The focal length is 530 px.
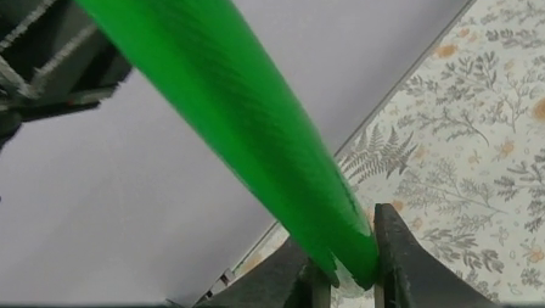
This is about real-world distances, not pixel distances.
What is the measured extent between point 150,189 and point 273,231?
0.578 ft

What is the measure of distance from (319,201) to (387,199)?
56.5 centimetres

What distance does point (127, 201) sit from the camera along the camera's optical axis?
739 millimetres

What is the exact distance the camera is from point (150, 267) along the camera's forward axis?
781mm

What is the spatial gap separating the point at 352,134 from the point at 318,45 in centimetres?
14.3

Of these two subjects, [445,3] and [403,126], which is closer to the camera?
[403,126]

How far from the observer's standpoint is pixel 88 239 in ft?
2.40

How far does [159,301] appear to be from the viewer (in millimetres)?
803

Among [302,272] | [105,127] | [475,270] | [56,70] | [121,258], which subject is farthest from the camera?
[121,258]

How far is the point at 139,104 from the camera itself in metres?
0.71

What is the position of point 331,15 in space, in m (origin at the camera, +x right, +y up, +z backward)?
(0.089, 0.207, -0.781)

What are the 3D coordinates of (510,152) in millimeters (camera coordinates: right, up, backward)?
(262, 1, -548)

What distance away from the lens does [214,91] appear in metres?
0.07

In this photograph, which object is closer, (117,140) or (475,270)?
(475,270)

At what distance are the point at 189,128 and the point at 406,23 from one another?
389 millimetres

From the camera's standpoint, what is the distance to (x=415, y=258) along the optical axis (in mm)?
98

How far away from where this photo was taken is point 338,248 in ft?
0.31

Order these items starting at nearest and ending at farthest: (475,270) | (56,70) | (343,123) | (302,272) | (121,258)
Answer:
(302,272)
(56,70)
(475,270)
(121,258)
(343,123)

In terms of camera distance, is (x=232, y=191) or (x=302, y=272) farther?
(x=232, y=191)

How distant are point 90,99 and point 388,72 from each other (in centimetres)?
65.2

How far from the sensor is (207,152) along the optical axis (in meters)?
0.76

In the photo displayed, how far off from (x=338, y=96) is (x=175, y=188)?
282 millimetres

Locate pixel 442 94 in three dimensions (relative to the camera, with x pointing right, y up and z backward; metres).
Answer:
(0.230, 0.081, -0.687)
